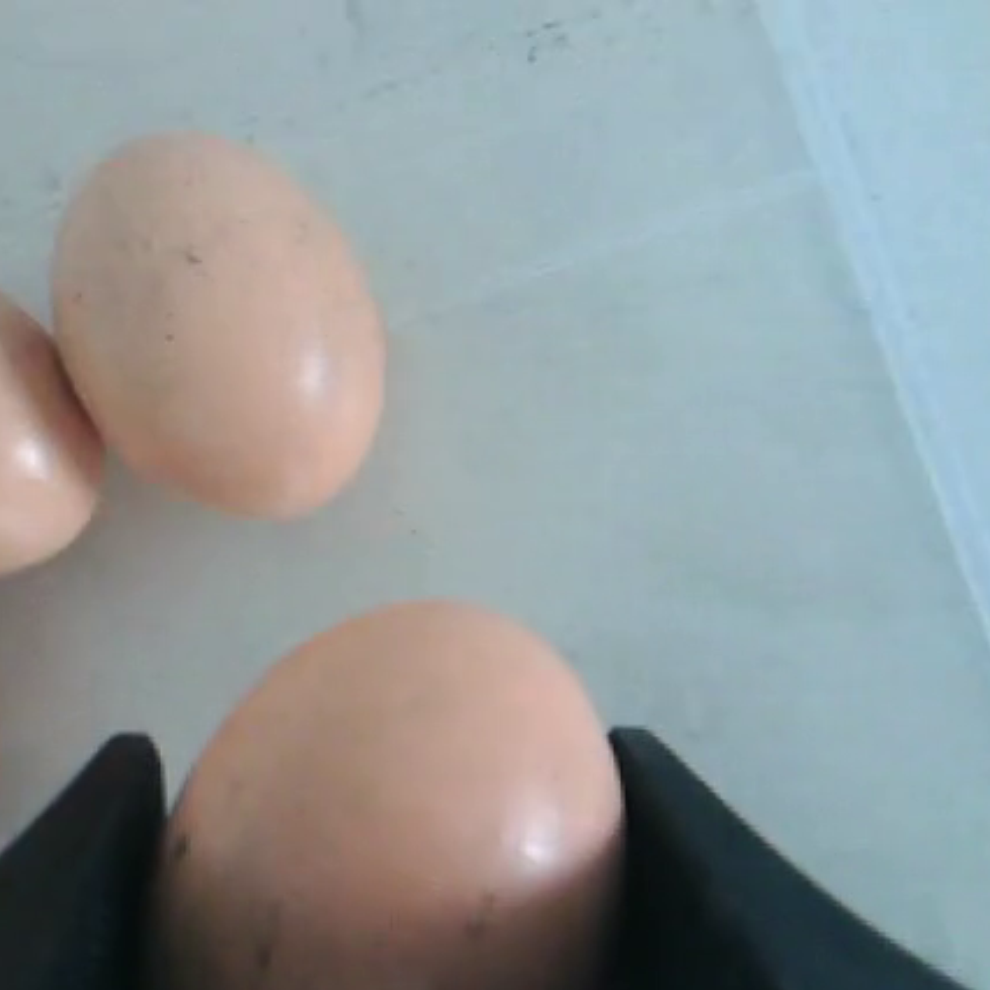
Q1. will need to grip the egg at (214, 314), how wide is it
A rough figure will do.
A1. 0.04 meters.

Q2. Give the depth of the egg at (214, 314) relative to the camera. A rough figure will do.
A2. 0.14 meters.

